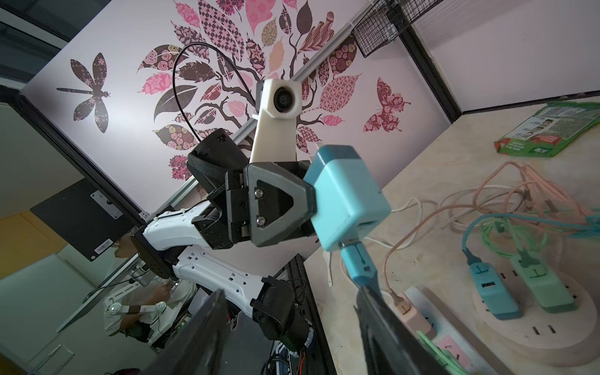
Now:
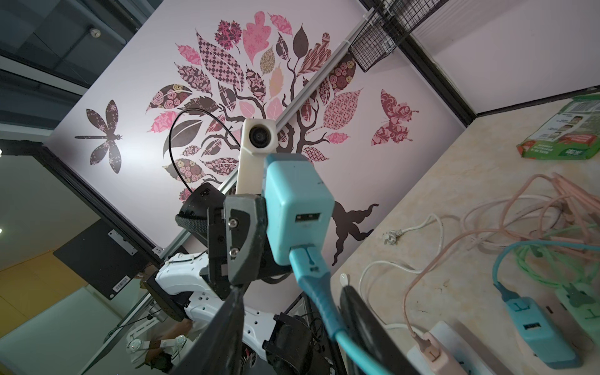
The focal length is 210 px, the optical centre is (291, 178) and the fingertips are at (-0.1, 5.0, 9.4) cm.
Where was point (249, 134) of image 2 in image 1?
[274, 96]
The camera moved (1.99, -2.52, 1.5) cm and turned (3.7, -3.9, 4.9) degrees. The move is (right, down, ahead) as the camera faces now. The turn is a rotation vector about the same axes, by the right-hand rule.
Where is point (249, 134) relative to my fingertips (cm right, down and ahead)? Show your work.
Match in image 1: (274, 96)
Lens distortion: small, but non-square pixels can throw off triangulation
Estimated depth ~ 20.2 cm
Right of the camera ~ -4.0 cm
Down from the camera ~ -3.9 cm
From the fingertips = (right, down, depth) - fingertips = (-4.0, -3.9, 20.2) - (-0.1, 5.0, 9.4) = (-3.9, -8.9, 10.8) cm
Is that point where the fingertips would close? no
